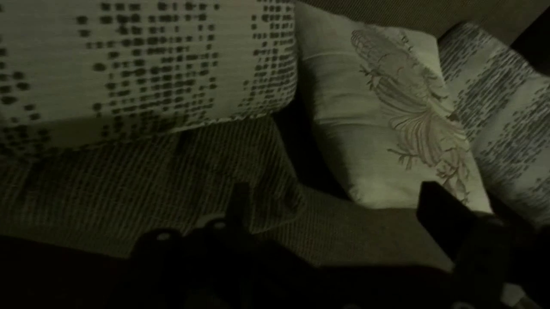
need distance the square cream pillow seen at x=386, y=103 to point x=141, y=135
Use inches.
14.5
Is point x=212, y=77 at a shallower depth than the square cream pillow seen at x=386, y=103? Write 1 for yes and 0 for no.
1
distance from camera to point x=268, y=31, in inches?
10.3
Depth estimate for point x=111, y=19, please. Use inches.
7.1
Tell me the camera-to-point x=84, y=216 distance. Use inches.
10.8
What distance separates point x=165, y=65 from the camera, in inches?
8.6
